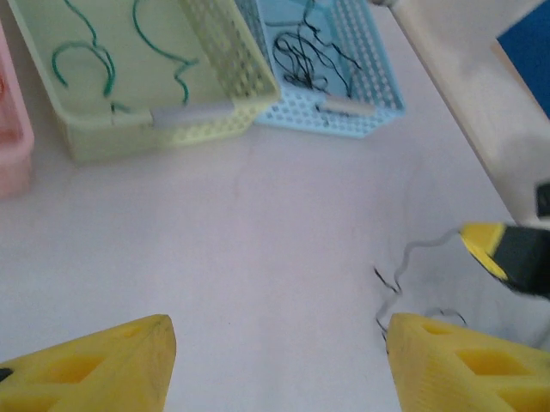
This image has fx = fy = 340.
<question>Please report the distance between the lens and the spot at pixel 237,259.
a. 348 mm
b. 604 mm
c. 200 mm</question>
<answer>a</answer>
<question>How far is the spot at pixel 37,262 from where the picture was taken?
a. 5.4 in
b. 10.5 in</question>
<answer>b</answer>
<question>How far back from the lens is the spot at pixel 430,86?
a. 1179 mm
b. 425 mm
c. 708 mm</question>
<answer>c</answer>
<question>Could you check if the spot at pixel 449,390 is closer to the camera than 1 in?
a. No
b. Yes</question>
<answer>a</answer>
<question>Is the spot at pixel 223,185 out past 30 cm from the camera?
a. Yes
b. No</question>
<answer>a</answer>
